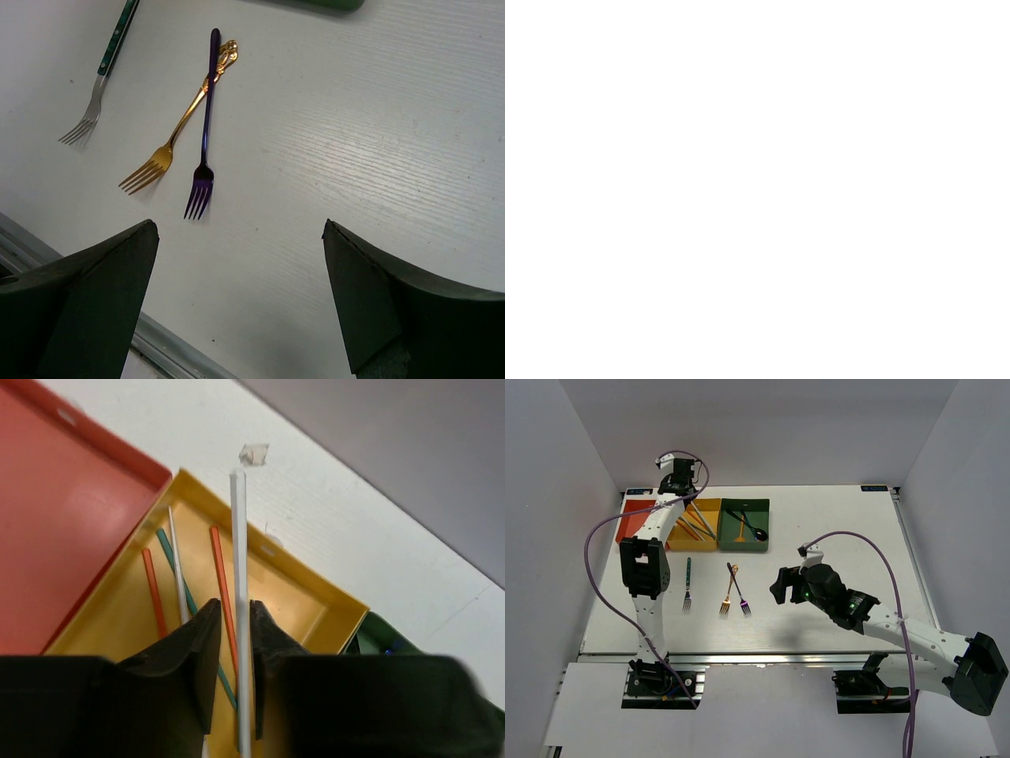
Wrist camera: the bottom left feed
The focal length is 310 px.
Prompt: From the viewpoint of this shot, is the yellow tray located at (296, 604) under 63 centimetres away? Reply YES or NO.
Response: YES.

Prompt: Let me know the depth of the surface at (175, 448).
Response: 28.4 centimetres.

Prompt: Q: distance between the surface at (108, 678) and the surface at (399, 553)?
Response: 34.7 centimetres.

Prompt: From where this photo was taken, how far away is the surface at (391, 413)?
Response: 23.9 centimetres.

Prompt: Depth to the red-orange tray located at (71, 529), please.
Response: 26.0 centimetres.

